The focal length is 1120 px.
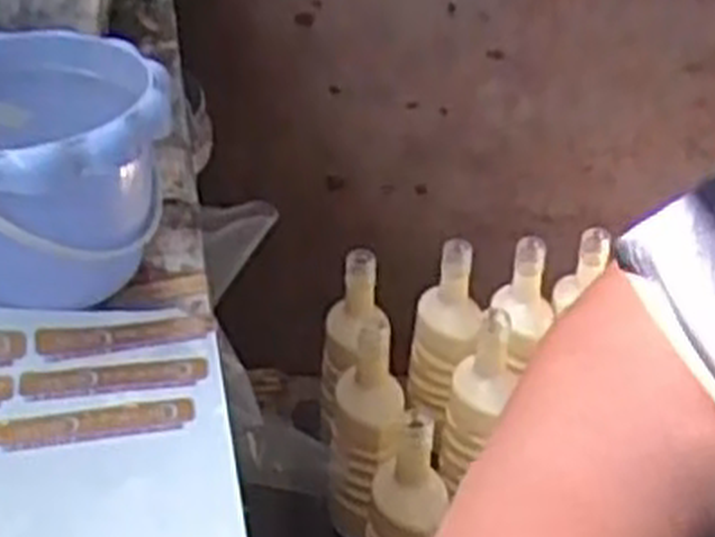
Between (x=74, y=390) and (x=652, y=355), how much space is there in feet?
1.058

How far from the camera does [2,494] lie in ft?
1.632

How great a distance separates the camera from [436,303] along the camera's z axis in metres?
1.203

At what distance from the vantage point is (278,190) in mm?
1403

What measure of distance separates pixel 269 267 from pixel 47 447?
0.936 meters

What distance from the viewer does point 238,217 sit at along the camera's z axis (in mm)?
940

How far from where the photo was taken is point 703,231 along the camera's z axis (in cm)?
32.9

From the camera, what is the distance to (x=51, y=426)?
530 mm

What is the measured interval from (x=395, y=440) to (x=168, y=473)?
0.590 m

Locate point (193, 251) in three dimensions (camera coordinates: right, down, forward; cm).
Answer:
(-9.5, -0.9, 64.8)

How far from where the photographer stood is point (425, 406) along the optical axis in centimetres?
125.6

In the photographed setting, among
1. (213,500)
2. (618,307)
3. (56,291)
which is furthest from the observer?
(56,291)

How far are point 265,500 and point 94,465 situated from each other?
0.558m

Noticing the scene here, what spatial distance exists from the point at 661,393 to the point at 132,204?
1.095 ft

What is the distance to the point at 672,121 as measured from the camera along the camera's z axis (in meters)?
1.397

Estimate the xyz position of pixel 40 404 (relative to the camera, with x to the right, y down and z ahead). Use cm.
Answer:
(-15.4, 6.6, 54.2)

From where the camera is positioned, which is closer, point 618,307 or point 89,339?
point 618,307

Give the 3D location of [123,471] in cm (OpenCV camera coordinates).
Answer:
(-10.7, 9.3, 50.7)

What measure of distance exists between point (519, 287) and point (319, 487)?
1.046 feet

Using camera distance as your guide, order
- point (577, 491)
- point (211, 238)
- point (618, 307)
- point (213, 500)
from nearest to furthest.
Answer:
point (577, 491)
point (618, 307)
point (213, 500)
point (211, 238)

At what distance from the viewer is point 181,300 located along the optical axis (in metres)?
0.612

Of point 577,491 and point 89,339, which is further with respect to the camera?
point 89,339

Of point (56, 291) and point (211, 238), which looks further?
point (211, 238)
